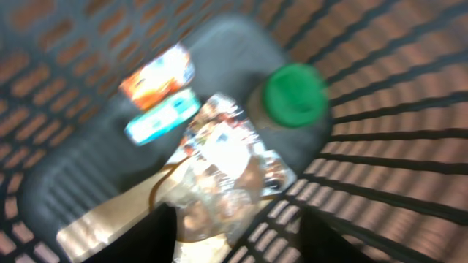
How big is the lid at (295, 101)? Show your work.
Actual size ≈ 6.5 cm
Edge pixels: (291, 64), (298, 126)
Apparent size = √((298 − 291)² + (126 − 64)²) = 62 px
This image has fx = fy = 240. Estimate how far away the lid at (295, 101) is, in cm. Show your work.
Depth = focal length × actual size ÷ apparent size = 240 × 6.5 ÷ 62 = 25.2 cm
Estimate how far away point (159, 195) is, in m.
0.241
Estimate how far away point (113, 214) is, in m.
0.217
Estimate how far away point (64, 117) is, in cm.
22.8
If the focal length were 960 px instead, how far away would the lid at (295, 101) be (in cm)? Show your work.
Depth = focal length × actual size ÷ apparent size = 960 × 6.5 ÷ 62 = 100.6 cm
